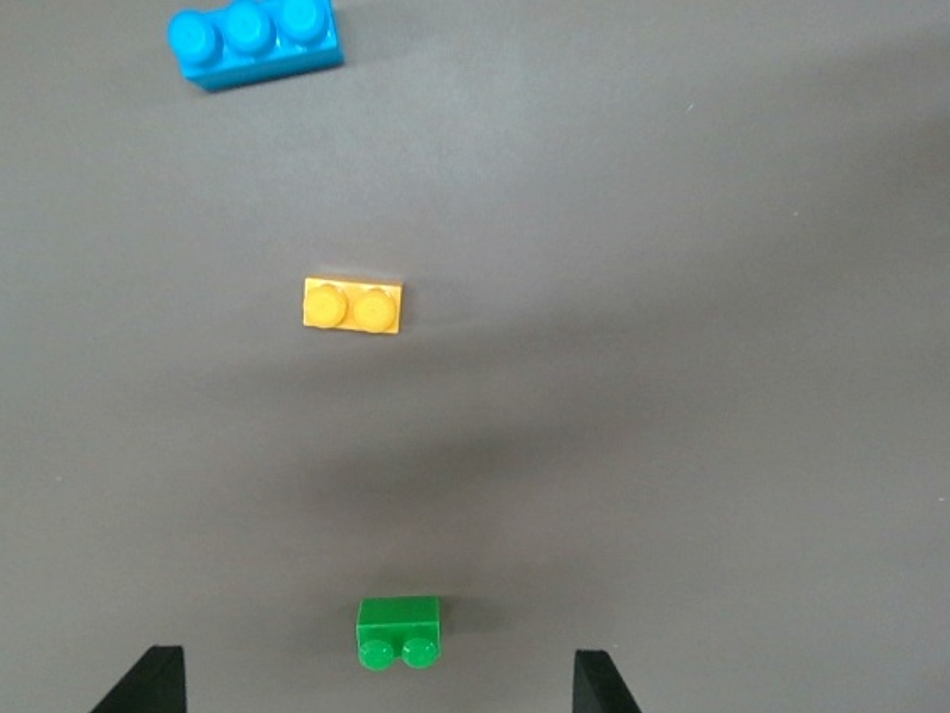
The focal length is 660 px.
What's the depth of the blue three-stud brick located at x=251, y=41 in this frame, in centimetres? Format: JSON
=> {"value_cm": 36.8}
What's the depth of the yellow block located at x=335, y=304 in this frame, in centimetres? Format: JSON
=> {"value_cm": 42.0}
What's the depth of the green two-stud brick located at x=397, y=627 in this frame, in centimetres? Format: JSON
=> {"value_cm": 49.5}
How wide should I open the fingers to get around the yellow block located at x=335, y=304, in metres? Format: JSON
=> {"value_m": 0.032}
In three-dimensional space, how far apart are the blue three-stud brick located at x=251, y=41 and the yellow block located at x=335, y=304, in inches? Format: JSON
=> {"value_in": 6.1}
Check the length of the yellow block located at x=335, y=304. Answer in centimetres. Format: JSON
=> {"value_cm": 6.2}
